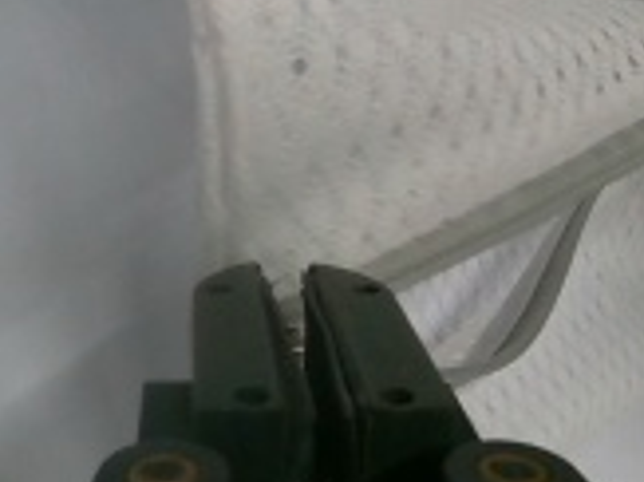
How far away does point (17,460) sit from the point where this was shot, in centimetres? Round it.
12 centimetres
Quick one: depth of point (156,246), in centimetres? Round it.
14 centimetres
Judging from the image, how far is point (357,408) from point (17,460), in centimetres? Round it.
7 centimetres
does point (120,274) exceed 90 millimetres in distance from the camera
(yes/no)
yes
